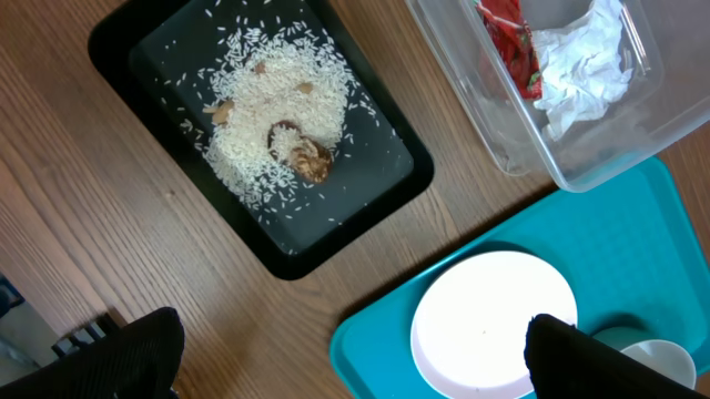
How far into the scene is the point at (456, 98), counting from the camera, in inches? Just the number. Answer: 14.0
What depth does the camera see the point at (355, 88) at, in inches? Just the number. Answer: 13.5
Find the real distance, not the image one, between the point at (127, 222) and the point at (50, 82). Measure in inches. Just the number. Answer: 5.5
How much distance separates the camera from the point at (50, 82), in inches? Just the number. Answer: 12.7
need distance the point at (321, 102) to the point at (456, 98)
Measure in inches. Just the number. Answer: 5.2
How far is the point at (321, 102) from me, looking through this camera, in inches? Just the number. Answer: 13.5
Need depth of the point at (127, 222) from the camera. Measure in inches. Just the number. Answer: 14.0
